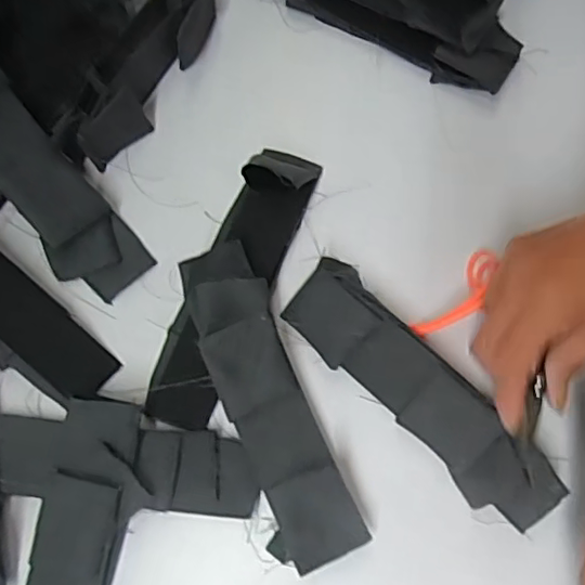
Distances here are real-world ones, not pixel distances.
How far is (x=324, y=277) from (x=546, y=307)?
0.441ft

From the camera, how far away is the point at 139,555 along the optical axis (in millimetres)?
386

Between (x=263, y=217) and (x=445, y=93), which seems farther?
(x=445, y=93)

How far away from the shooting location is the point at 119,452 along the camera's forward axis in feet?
1.250

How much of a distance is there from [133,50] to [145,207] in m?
0.106

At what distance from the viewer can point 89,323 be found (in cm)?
43.1

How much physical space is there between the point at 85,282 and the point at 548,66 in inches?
14.46

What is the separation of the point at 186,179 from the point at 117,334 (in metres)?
0.118

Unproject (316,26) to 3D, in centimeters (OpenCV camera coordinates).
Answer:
(1.9, -20.2, 47.1)

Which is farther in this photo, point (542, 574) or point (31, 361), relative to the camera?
point (31, 361)

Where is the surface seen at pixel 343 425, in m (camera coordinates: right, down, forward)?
(0.033, 0.083, 0.397)

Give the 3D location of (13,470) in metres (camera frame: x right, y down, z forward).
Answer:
(-0.169, 0.108, 0.398)

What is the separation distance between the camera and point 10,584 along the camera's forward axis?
39.0 centimetres

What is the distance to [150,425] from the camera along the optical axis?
404 millimetres

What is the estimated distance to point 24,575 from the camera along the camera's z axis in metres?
0.383

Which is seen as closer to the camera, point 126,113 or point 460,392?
point 460,392

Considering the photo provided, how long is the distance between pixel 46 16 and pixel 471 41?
1.020 ft

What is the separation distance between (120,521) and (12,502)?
79mm

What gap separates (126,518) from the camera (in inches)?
14.98

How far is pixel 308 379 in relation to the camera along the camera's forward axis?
404mm

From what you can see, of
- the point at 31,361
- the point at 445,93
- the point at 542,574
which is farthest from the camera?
the point at 445,93

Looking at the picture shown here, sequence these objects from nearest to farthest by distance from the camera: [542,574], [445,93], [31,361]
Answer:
[542,574]
[31,361]
[445,93]

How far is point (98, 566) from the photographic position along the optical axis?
1.226 ft
